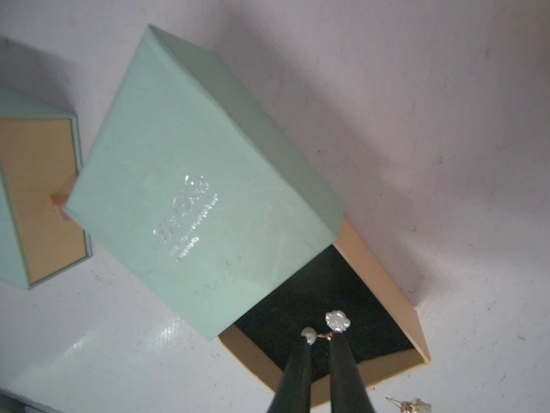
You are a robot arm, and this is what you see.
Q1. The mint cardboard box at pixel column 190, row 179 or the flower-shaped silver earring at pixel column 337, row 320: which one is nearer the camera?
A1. the mint cardboard box

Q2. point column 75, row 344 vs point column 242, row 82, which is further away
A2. point column 75, row 344

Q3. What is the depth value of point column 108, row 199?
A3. 11.1cm

